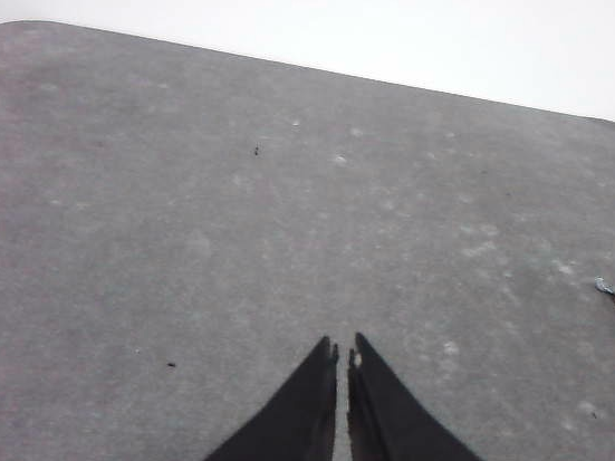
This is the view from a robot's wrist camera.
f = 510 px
depth from camera for the spot at pixel (583, 74)
[centimetres] Round it.
=> 68
Could you check which is nearer to the camera, the spot at pixel (421, 337) or the spot at pixel (326, 150)?
=> spot at pixel (421, 337)
Let me know the depth of the spot at pixel (450, 380). [centimetres] Round it.
=> 27
At what distance from the camera does the spot at pixel (123, 405) appear? [centimetres] Round it.
=> 23
What's the distance between the spot at pixel (123, 405) and the spot at pixel (421, 337)? [centimetres] Round it.
=> 16
At what distance from the camera does the spot at pixel (275, 142) appear? [centimetres] Round it.
=> 49
For this image, determine the depth of the spot at pixel (126, 393). [centimetres] Round it.
=> 24
